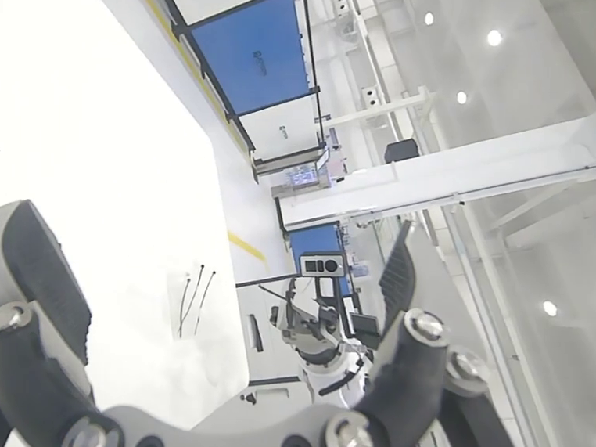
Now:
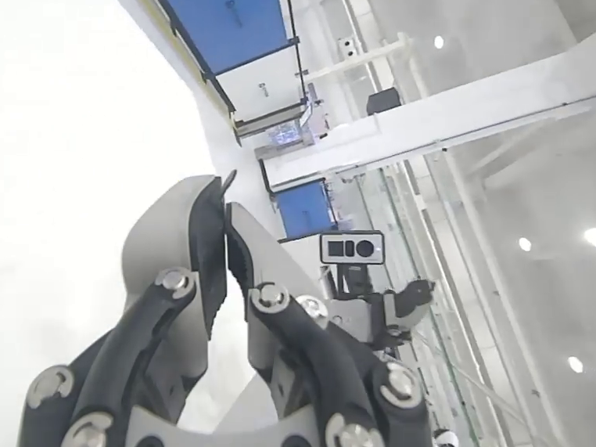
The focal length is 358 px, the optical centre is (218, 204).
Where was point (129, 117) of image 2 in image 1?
[153, 164]
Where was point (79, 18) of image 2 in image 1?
[123, 91]
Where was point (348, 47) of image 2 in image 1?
[371, 96]
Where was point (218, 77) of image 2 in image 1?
[241, 117]
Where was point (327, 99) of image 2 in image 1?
[347, 145]
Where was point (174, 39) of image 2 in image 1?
[203, 82]
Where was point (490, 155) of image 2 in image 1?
[512, 212]
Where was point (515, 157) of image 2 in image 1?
[537, 216]
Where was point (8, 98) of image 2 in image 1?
[71, 154]
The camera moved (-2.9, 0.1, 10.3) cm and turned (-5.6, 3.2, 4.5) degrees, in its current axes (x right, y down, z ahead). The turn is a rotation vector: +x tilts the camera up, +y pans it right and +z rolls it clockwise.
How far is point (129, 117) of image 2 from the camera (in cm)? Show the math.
Same point in image 1: (153, 164)
Lens distortion: small
With the camera's turn undone = (153, 164) rotated by (5.6, -3.2, -4.5) degrees = (127, 134)
Disparity in y = 134 - 117 = 17 px
Pixels from centre = 134 - 204 = -70 px
Depth = (focal length × move down - pixels from centre × move ahead) / disparity = (358 × 0.1 - (-70) × 10.3) / 17 = (35.8 - (-721)) / 17 = 756.8 / 17 = 44.5 cm
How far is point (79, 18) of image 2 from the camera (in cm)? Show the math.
Same point in image 1: (123, 91)
Lens distortion: small
With the camera's turn undone = (123, 91) rotated by (5.6, -3.2, -4.5) degrees = (87, 58)
Disparity in y = 58 - 18 = 40 px
Pixels from centre = 58 - 204 = -146 px
Depth = (focal length × move down - pixels from centre × move ahead) / disparity = (358 × 0.1 - (-146) × 10.3) / 40 = (35.8 - (-1503.8)) / 40 = 1539.6 / 40 = 38.5 cm
